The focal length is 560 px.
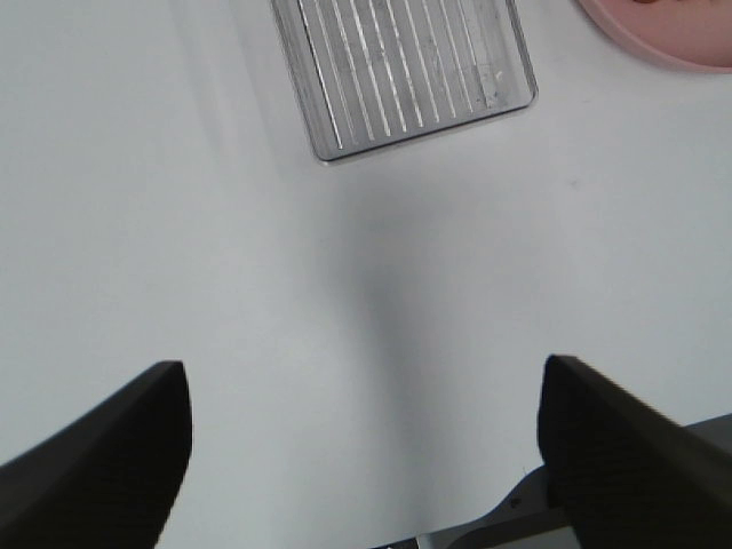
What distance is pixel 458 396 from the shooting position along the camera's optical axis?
370 mm

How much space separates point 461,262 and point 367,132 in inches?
4.16

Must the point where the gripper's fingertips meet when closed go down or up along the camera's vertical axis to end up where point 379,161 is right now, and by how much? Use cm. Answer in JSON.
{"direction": "up", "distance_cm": 8.9}

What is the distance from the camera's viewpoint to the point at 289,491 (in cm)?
36.5

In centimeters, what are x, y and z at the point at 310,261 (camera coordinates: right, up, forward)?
(-3.5, -0.8, 36.9)

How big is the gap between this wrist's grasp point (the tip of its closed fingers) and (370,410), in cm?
25.8

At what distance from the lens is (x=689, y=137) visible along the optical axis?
1.232 feet

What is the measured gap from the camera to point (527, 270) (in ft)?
1.221

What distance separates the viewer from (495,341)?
371mm

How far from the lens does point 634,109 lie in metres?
0.375

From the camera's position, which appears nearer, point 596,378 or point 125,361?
point 596,378

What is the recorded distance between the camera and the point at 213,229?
1.206 feet

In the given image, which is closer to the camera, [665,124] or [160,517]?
[160,517]

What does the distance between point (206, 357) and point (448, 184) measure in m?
0.194

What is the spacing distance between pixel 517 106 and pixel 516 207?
6.6cm

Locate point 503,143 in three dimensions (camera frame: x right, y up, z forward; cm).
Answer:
(9.2, 7.0, 37.3)

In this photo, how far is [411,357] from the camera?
0.369 metres

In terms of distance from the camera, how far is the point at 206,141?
368mm

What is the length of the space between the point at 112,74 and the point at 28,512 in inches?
13.94

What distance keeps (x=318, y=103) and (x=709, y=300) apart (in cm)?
28.7

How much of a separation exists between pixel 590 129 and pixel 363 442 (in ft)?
0.830

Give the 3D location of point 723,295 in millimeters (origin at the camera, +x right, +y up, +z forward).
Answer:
(237, -30, 375)

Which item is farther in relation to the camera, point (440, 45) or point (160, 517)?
point (440, 45)

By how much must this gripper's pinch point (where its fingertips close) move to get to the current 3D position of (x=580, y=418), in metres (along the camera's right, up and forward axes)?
(0.039, 0.001, -0.018)

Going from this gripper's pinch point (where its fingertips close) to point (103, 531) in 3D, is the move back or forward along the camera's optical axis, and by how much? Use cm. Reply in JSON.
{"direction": "back", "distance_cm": 3.8}
